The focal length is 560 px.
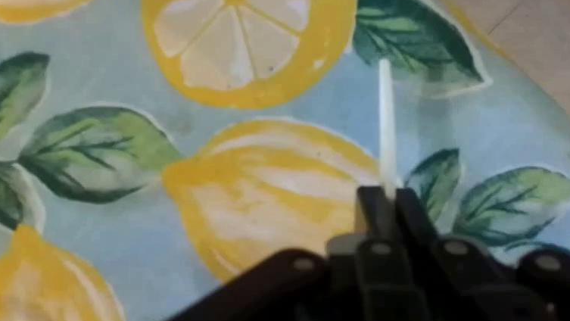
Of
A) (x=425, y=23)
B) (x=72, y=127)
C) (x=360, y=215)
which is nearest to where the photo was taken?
(x=360, y=215)

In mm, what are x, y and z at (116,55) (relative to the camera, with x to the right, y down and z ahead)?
(-58, -36, 192)

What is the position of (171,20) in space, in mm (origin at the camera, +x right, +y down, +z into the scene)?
(-38, -47, 188)

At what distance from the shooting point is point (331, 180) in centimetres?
18.9

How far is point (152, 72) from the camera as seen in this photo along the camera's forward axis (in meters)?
0.192

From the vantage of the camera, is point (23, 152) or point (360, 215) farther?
point (23, 152)

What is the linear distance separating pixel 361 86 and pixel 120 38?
3.30 inches

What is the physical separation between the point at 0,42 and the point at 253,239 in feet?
0.371

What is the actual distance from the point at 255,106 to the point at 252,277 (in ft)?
0.280

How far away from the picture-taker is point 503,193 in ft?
0.597

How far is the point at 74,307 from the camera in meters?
0.211

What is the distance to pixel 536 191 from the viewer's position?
0.181m

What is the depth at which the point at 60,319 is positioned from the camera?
21.3 centimetres

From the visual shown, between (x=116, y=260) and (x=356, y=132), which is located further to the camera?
(x=116, y=260)

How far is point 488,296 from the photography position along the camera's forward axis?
103mm

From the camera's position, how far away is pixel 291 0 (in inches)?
7.17

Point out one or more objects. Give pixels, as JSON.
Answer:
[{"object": "white plastic knife", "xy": [387, 118]}]

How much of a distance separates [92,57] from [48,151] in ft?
0.126
